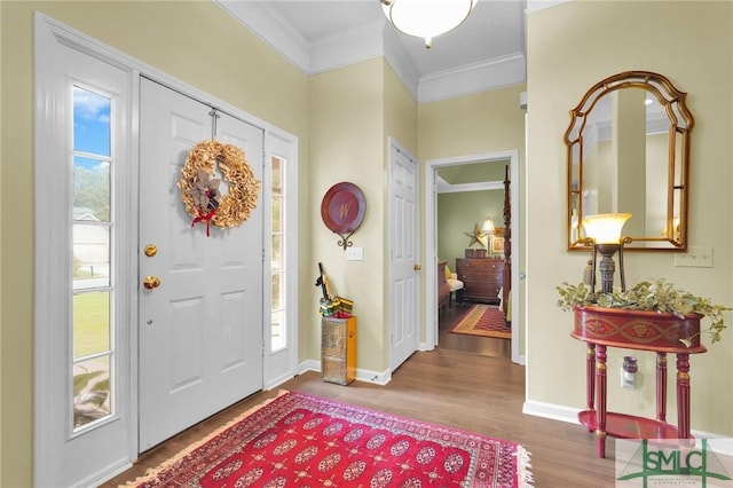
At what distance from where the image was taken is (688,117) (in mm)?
2014

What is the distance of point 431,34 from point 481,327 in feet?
14.0

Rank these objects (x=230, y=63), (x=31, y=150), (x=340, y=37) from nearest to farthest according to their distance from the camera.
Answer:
(x=31, y=150)
(x=230, y=63)
(x=340, y=37)

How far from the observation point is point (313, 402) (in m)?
2.54

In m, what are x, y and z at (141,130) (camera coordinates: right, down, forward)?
(-1.27, -0.65, 1.90)

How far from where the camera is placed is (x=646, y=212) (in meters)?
2.12

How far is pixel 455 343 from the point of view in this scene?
4.19m

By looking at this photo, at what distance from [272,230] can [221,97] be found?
3.50 feet

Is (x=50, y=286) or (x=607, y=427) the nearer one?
(x=50, y=286)

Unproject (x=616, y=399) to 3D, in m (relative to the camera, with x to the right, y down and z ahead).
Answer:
(1.65, 1.02, 2.21)

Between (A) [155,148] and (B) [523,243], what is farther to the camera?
(B) [523,243]

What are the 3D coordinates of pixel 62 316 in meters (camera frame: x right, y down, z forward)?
(-1.42, 0.34, 1.56)

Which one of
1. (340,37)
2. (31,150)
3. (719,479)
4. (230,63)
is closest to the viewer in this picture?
(31,150)

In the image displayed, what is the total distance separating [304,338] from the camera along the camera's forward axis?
3.23 meters

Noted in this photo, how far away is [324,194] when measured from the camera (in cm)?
322

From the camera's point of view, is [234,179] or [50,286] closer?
[50,286]

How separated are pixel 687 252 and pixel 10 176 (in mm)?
3514

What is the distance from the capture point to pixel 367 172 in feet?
9.99

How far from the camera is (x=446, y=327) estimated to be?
5.02 metres

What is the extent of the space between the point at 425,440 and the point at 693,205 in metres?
2.16

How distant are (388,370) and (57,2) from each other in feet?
10.4

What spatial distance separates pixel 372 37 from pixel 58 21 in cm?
223

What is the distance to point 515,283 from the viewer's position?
3.56 meters
